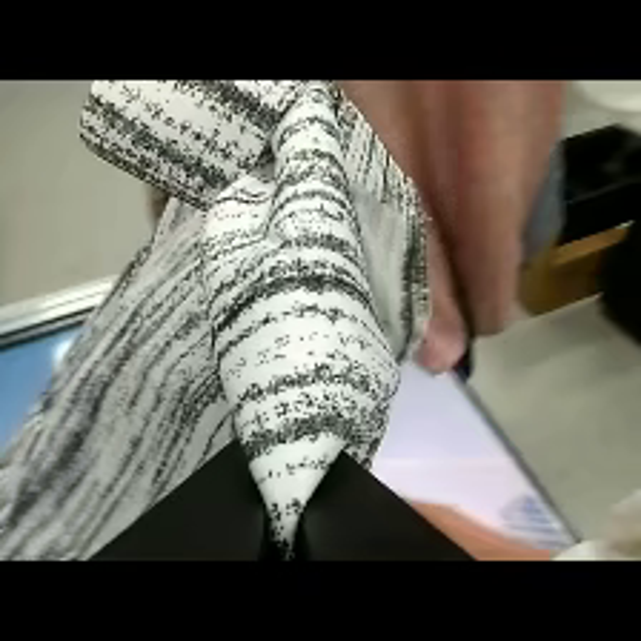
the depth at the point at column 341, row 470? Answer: 11.7 centimeters.
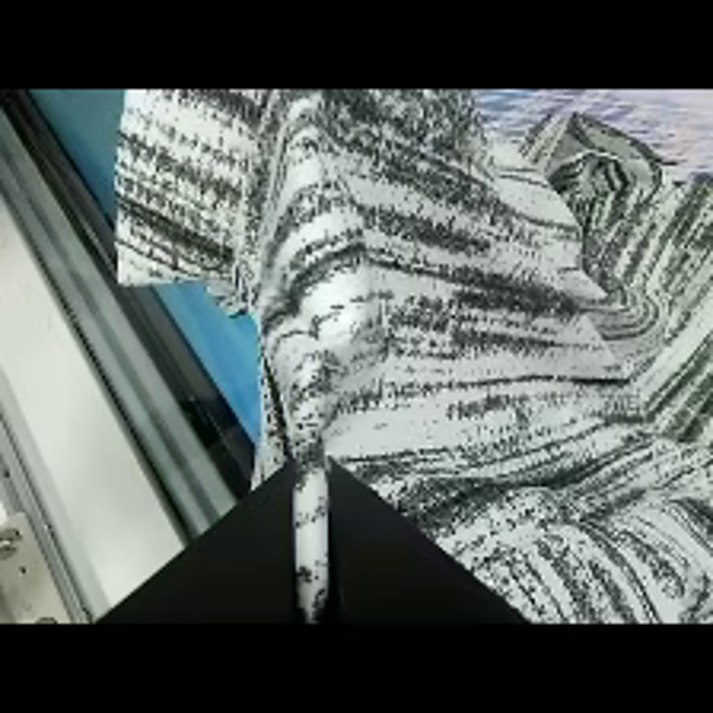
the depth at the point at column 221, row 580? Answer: 10.1 centimeters.
